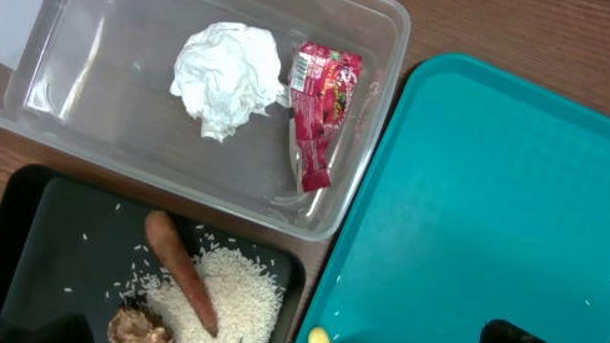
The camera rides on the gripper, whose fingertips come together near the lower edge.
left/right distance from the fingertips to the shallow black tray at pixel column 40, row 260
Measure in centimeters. left by 23.4
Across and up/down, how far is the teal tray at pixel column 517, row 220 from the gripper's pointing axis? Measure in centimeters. right by 22.6; down by 12.7
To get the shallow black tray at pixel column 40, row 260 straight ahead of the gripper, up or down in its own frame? down
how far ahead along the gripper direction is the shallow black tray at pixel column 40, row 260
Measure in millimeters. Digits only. 243
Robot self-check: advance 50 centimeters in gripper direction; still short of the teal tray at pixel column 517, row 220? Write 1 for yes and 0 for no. 0
